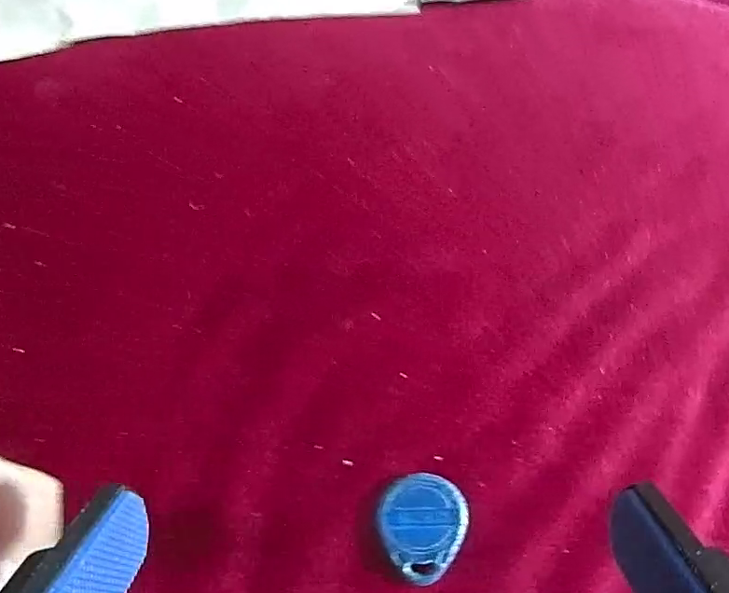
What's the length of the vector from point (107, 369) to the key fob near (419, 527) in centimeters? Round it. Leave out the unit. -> 12
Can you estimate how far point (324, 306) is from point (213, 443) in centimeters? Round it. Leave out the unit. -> 6
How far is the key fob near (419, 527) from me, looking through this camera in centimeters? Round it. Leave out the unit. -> 16
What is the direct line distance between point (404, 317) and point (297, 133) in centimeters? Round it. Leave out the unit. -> 9
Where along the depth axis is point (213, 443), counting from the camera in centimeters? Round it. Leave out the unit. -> 17
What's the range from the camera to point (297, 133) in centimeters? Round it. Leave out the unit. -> 22
